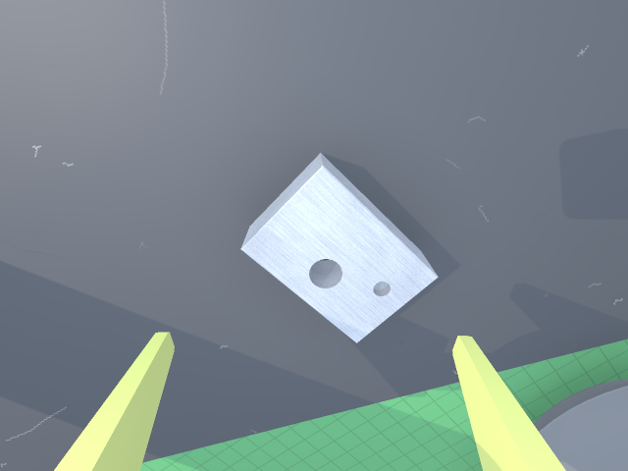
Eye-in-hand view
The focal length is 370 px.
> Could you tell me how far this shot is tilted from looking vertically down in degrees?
23
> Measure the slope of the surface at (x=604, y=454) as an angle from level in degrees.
0
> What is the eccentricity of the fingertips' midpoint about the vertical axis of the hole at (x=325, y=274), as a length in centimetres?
0.6
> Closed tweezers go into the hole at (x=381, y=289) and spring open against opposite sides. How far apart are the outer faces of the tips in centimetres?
0.8
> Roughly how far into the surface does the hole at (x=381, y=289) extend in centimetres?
0.5
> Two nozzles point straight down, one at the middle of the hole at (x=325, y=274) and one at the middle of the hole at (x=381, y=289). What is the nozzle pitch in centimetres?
2.6
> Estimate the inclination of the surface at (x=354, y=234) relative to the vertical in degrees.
90
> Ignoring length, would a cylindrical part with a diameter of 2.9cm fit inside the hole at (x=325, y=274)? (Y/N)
N
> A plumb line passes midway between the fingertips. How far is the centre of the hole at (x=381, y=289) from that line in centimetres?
3.2
